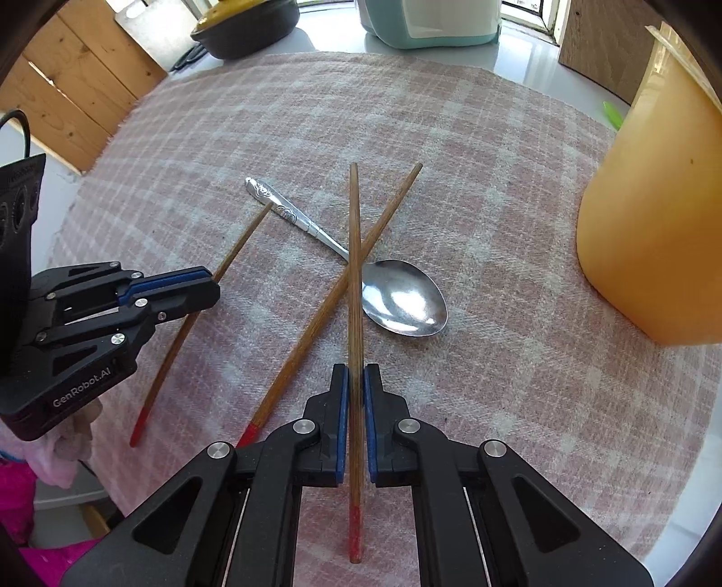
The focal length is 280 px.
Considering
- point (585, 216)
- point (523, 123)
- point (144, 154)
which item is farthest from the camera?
point (144, 154)

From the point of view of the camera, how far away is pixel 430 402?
0.125m

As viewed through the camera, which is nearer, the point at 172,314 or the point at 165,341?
the point at 172,314

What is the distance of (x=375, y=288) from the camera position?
0.446 feet

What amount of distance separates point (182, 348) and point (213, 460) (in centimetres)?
12.6

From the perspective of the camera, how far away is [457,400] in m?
0.123

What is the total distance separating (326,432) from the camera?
7.8 centimetres

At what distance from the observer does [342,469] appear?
0.069m

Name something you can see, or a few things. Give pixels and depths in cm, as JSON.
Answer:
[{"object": "spoon", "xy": [402, 298], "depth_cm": 13.1}]

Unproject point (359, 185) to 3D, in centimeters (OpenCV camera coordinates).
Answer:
(0.2, -7.0, 15.9)

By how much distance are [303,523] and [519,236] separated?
0.671 feet

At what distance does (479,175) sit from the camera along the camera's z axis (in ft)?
0.480

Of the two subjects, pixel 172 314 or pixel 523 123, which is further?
pixel 523 123

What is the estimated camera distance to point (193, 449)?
14.2cm

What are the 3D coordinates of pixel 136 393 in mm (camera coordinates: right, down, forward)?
(-176, 74, 161)

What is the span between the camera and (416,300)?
130 millimetres

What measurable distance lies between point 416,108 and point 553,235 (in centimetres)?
13.1

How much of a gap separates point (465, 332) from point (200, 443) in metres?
0.174
